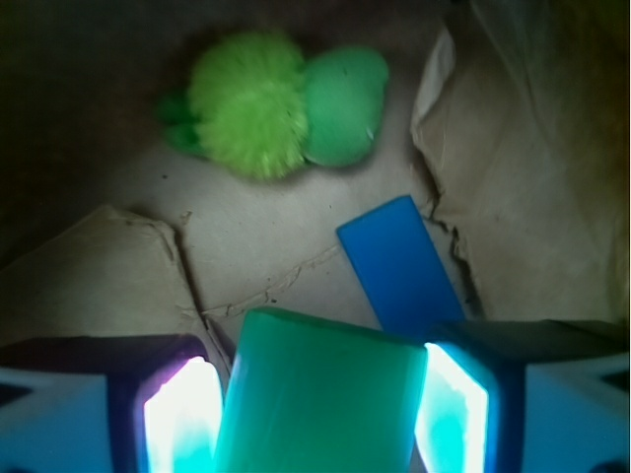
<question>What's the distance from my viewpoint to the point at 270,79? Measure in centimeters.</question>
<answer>9.3cm.</answer>
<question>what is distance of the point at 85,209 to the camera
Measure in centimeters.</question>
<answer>12.3cm or so.</answer>
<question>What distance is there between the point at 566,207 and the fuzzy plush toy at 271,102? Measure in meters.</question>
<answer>The distance is about 0.125m.</answer>
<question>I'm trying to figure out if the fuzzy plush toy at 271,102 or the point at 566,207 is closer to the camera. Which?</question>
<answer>The fuzzy plush toy at 271,102 is closest.</answer>
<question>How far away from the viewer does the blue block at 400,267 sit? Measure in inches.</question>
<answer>I'd estimate 4.6in.</answer>
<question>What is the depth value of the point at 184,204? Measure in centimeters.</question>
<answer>It's 12.5cm away.</answer>
